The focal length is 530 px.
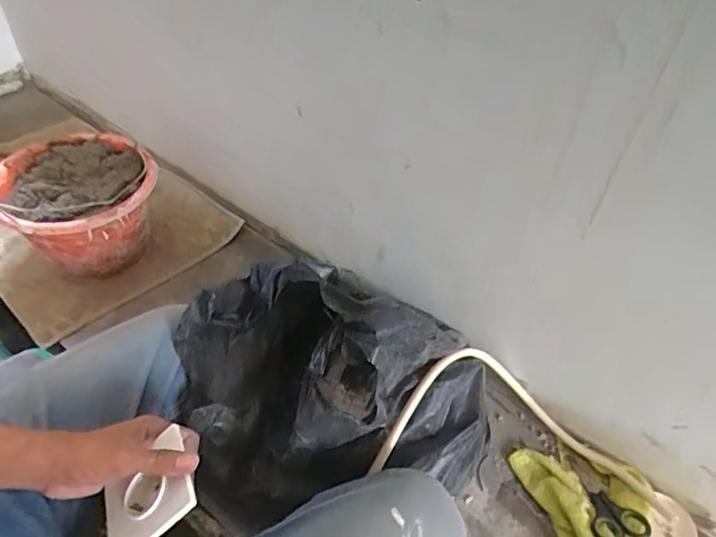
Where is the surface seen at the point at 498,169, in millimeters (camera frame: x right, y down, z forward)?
(146, -103, 550)

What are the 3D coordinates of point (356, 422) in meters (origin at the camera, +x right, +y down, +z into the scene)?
(-0.001, 0.153, 0.523)

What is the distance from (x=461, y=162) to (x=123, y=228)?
0.52m

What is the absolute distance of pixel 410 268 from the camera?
0.79m

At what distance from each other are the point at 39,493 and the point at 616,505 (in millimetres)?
604

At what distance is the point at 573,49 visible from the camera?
365mm

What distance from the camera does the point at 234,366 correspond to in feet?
2.04

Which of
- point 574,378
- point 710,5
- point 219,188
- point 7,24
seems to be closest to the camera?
point 710,5

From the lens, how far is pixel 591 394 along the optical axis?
2.220ft

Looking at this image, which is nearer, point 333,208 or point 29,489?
point 29,489

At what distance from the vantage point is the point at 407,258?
785 millimetres

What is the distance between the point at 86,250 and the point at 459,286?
0.55m

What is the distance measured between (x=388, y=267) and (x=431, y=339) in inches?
10.65

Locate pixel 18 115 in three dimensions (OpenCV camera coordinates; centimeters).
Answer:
(-89.1, -40.0, 137.1)

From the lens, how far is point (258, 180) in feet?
3.14

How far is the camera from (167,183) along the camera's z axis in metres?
1.03

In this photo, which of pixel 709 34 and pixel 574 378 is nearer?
pixel 709 34

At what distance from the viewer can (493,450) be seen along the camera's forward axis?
69.0 cm

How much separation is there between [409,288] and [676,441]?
0.39 m

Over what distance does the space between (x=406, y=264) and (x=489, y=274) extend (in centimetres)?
13.2

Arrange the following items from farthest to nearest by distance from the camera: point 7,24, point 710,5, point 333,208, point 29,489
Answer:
1. point 7,24
2. point 333,208
3. point 29,489
4. point 710,5

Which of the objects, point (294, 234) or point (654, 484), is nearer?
point (654, 484)

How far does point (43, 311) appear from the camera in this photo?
0.80m
